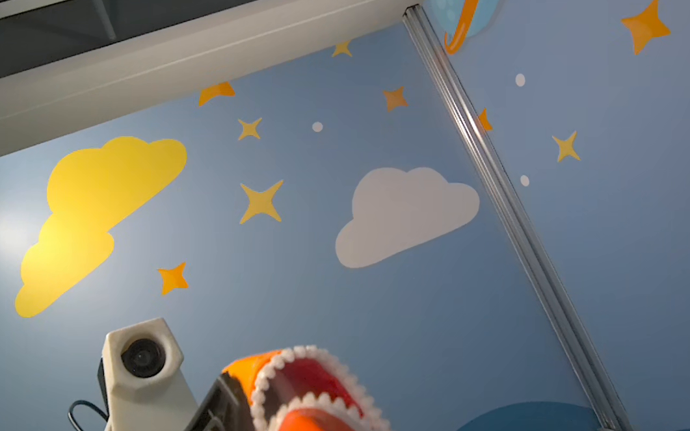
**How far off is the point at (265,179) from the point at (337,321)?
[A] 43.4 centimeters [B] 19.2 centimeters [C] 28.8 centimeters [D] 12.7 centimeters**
[C]

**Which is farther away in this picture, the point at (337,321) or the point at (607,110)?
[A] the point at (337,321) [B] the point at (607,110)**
[A]

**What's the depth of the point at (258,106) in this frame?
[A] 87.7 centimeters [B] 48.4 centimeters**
[A]

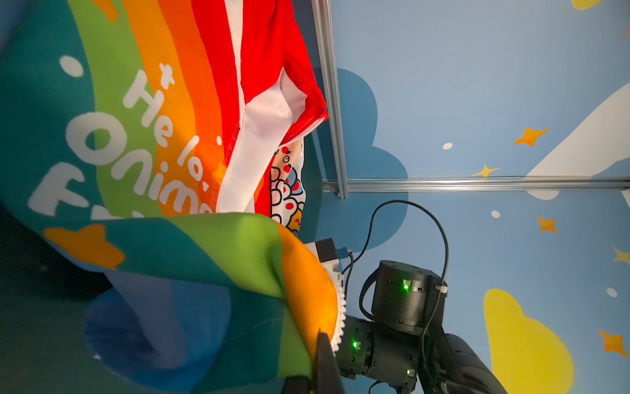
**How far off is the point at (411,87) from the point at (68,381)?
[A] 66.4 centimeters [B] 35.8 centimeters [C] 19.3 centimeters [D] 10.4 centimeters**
[A]

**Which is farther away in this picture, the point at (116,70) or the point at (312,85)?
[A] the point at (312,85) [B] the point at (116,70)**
[A]

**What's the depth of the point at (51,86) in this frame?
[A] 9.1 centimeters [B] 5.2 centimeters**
[A]

